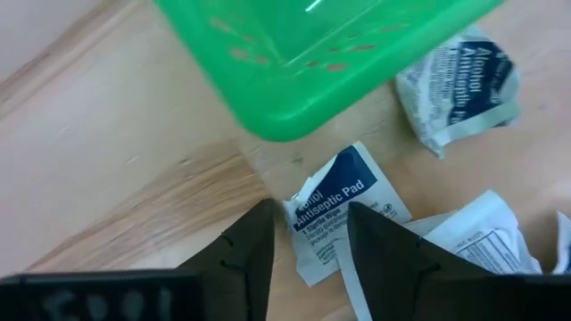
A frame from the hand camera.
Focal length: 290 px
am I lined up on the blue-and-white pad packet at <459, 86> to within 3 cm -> no
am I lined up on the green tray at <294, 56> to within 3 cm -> no
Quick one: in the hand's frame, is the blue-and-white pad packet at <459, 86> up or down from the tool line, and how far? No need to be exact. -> up 0.05 m
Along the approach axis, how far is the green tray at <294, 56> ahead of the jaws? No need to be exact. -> 0.01 m
